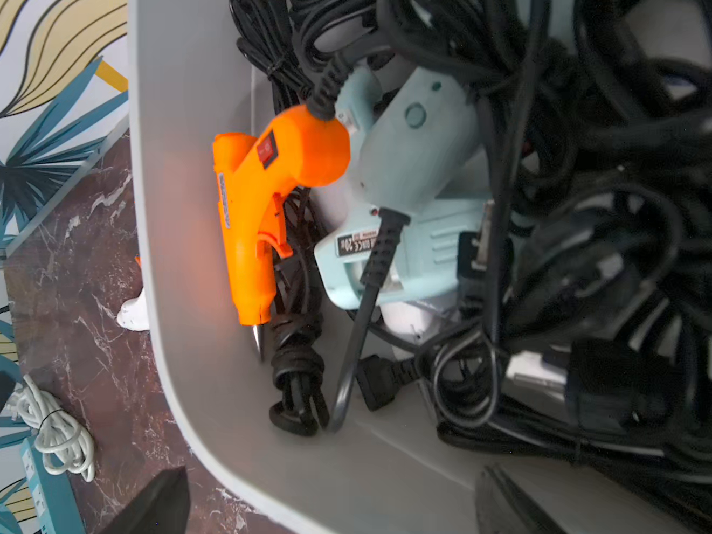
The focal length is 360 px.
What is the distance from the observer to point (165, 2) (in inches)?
7.64

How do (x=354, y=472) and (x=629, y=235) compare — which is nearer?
(x=629, y=235)

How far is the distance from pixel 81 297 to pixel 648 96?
21.07 inches

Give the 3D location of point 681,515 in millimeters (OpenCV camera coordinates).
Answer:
(107, 77, 127)

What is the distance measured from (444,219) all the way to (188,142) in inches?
6.15

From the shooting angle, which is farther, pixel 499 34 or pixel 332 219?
pixel 332 219

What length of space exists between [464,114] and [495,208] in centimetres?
3.8

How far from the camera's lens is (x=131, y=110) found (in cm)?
19.0

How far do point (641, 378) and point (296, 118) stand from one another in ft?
0.435

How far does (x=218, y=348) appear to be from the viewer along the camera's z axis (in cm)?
20.8

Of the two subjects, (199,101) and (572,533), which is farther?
(199,101)

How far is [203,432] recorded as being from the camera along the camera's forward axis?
17.8cm

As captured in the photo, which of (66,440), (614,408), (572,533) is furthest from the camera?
(66,440)

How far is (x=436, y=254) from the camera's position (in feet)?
0.477

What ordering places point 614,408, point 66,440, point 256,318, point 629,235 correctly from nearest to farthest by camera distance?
point 629,235 → point 614,408 → point 256,318 → point 66,440

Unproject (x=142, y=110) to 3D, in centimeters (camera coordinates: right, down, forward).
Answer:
(-11.5, -7.8, 19.0)

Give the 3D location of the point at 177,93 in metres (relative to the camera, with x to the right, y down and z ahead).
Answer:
(-0.103, -0.092, 0.203)

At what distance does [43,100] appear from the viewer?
33.7 centimetres

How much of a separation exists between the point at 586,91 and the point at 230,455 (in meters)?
0.191

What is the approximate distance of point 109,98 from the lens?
0.361 metres

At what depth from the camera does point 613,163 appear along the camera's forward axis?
3.67 inches

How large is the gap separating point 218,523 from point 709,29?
39.9 cm

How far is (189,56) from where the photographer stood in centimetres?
20.7
